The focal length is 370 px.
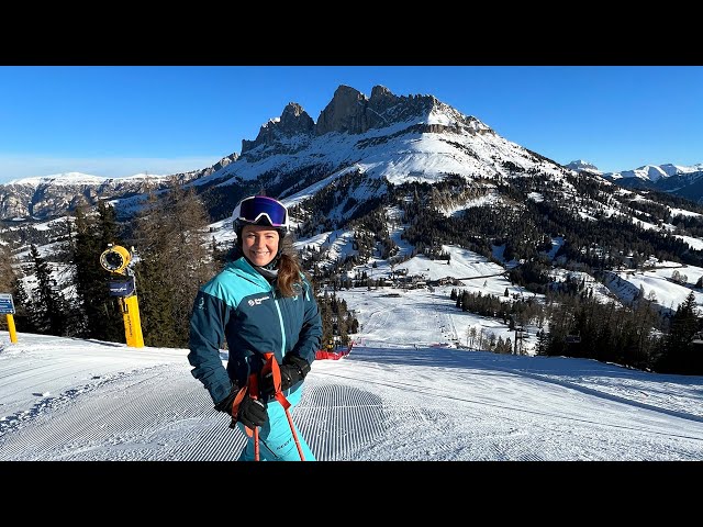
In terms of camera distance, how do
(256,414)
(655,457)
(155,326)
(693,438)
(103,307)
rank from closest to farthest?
(256,414)
(655,457)
(693,438)
(155,326)
(103,307)

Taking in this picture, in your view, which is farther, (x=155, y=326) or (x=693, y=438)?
(x=155, y=326)

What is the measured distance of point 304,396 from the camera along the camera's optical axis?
5156 millimetres

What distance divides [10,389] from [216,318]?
19.7 ft

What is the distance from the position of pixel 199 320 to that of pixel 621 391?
906cm

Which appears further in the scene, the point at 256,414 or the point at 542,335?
the point at 542,335

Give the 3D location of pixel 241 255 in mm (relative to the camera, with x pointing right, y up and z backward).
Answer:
(-714, 53, -2367)

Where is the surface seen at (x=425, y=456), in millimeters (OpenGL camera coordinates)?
(683, -1775, -3371)

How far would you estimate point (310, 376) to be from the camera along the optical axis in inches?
288

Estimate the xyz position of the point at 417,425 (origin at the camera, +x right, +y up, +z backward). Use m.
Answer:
(0.74, -1.82, -4.10)

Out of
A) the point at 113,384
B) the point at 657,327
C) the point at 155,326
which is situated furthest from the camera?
the point at 657,327

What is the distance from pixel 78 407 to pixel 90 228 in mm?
20717

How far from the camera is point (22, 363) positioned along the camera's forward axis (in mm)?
7297

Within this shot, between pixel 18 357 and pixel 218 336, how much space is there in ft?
28.7

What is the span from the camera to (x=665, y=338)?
1188 inches

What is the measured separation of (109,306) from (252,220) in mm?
21116

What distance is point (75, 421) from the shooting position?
4.21m

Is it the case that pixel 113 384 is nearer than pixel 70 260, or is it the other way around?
pixel 113 384

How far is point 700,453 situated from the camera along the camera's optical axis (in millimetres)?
3902

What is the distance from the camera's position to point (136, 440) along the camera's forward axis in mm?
3611

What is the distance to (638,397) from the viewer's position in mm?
7312

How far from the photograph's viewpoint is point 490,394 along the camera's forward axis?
6996mm

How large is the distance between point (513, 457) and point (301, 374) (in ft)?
7.72
